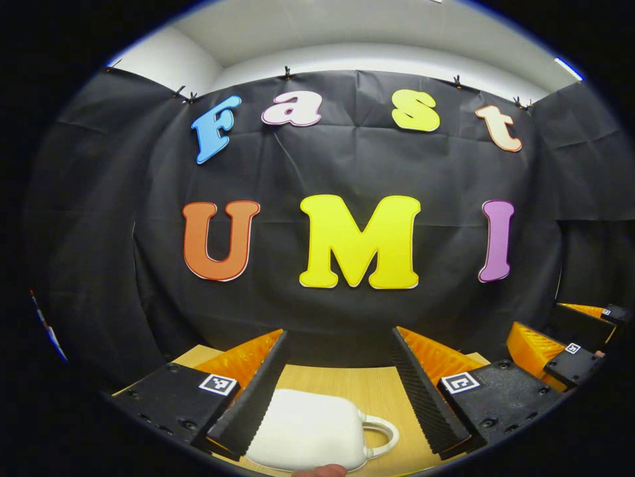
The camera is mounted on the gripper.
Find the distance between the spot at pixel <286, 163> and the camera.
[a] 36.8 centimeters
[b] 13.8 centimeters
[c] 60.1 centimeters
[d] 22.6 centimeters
c

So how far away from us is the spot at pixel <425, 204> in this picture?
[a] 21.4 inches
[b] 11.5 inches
a

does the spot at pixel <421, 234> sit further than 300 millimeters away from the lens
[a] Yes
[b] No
a

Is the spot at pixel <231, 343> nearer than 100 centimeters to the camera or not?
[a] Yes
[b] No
a

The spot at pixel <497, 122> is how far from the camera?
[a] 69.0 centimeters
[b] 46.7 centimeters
b

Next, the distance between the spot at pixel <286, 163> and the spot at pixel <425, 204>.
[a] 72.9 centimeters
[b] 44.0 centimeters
b

